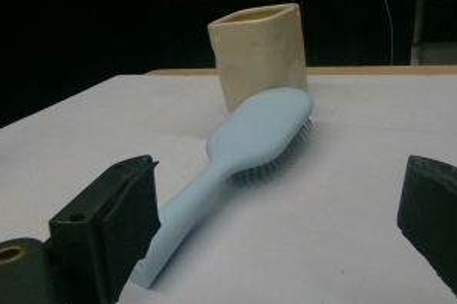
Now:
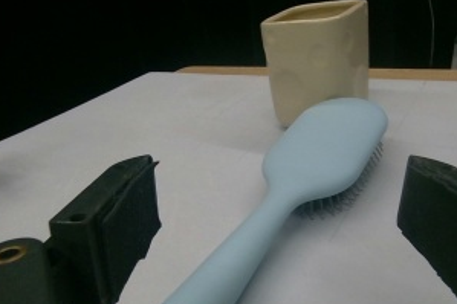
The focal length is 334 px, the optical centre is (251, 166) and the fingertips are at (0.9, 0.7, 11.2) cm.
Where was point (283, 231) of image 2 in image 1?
[221, 196]
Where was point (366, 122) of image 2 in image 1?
[294, 106]
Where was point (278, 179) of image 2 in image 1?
[218, 154]
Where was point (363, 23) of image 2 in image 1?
[295, 24]
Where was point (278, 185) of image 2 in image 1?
[217, 159]
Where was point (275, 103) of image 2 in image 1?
[225, 95]
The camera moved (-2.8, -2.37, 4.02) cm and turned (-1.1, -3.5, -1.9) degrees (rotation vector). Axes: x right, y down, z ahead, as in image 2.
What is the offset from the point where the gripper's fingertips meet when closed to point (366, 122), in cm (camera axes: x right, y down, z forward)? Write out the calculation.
Match in image 1: (294, 106)
Lens distortion: small
With the camera's turn undone = (294, 106) rotated by (1.1, 3.5, 1.9) degrees = (317, 101)
Parallax in x = 317 - 366 = -49 px
Pixels from centre = 317 - 251 = 66 px
Depth = (focal length · move right - pixels from centre · move ahead) / parallax = (334 · (-2.8) - 66 · 4.02) / (-49) = (-935.2 - 265.32) / (-49) = -1200.52 / (-49) = 24.5 cm
Right of the camera = (x - centre x) · depth / focal length = (366 - 251) · 24.5 / 334 = 8.4 cm
Down from the camera = (y - centre y) · depth / focal length = (122 - 166) · 24.5 / 334 = -3.2 cm
Offset = (right, down, depth) - fingertips = (8.4, -3.2, 24.5) - (0.9, 0.7, 11.2) = (7.5, -3.9, 13.3) cm
Is that point where the fingertips would close? no
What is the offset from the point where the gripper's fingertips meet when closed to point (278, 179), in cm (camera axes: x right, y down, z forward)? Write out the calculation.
Match in image 1: (218, 154)
Lens distortion: small
With the camera's turn undone = (218, 154) rotated by (1.1, 3.5, 1.9) degrees = (239, 147)
Parallax in x = 239 - 278 = -39 px
Pixels from centre = 239 - 251 = -12 px
Depth = (focal length · move right - pixels from centre · move ahead) / parallax = (334 · (-2.8) - (-12) · 4.02) / (-39) = (-935.2 - (-48.24)) / (-39) = -886.96 / (-39) = 22.7 cm
Right of the camera = (x - centre x) · depth / focal length = (278 - 251) · 22.7 / 334 = 1.8 cm
Down from the camera = (y - centre y) · depth / focal length = (179 - 166) · 22.7 / 334 = 0.9 cm
Offset = (right, down, depth) - fingertips = (1.8, 0.9, 22.7) - (0.9, 0.7, 11.2) = (0.9, 0.2, 11.5) cm
Is that point where the fingertips would close? no
